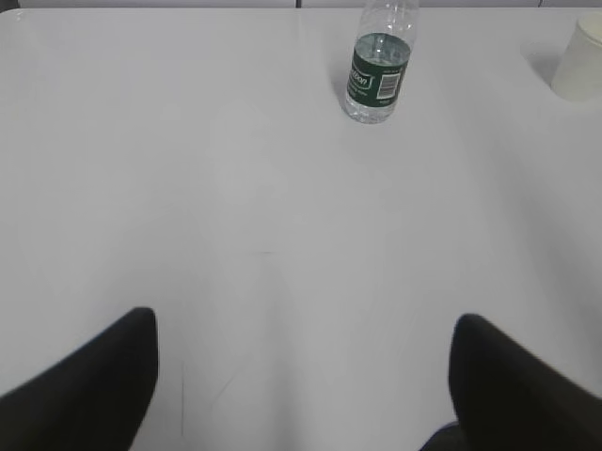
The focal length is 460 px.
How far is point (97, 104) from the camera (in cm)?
50.7
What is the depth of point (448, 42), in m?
0.634
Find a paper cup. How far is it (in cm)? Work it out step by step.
Location: (578, 79)
Edge pixels: (576, 26), (576, 101)
Size in the image = 101 − 26 = 75 px
Actual size ≈ 8.6 cm
Distance from the camera = focal length × actual size ÷ size in the image = 460 × 8.6 ÷ 75 = 52.7 cm
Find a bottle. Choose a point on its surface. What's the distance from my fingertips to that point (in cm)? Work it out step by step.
Where the fingertips would meet: at (309, 331), depth ≈ 12.0 cm
Bottle: at (386, 39), depth ≈ 43.9 cm
Ahead = object depth − fingertip depth = 43.9 − 12.0 = 31.9 cm
Right of the fingertips ≈ 7.8 cm
Down from the fingertips ≈ -19.2 cm
Distance = √(ahead² + right² + down²) = √(31.9² + 7.8² + (-19.2)²) = 38.0 cm
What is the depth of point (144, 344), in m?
0.108
